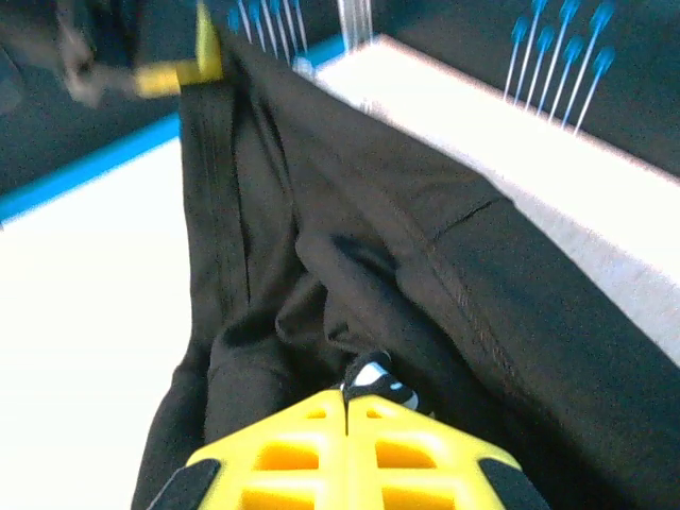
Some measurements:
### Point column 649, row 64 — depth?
Its depth is about 40.3 cm.

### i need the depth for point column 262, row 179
About 28.9 cm from the camera.

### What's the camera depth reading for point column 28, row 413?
Close to 37.1 cm.

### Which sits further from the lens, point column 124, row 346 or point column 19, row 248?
Farther: point column 19, row 248

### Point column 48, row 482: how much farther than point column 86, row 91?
Looks like 7.5 cm.

